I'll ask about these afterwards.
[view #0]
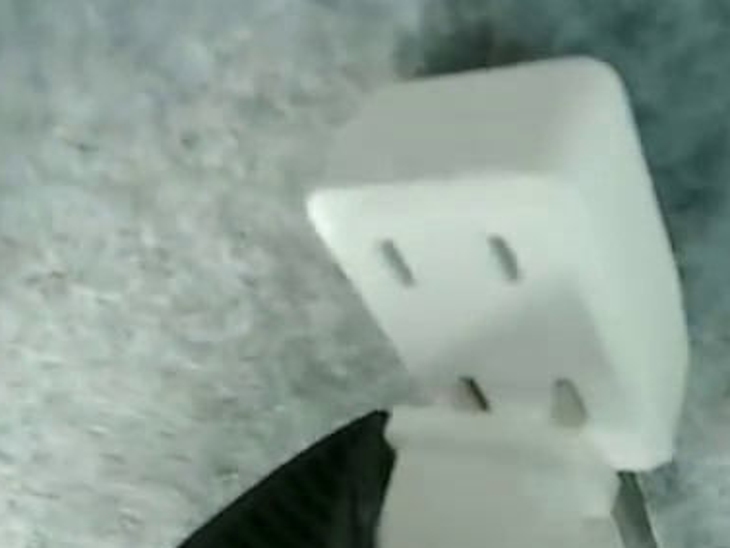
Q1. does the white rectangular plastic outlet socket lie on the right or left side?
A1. Right.

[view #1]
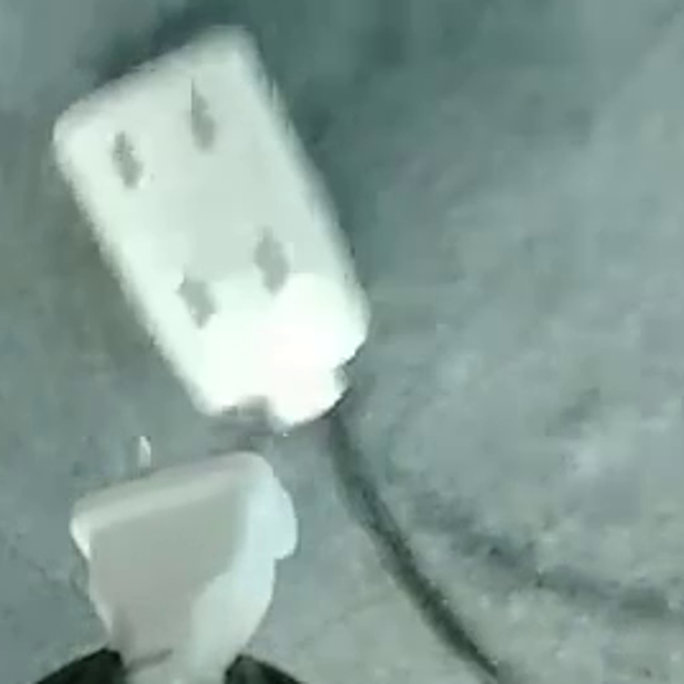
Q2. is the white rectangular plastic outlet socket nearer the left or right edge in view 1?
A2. Left.

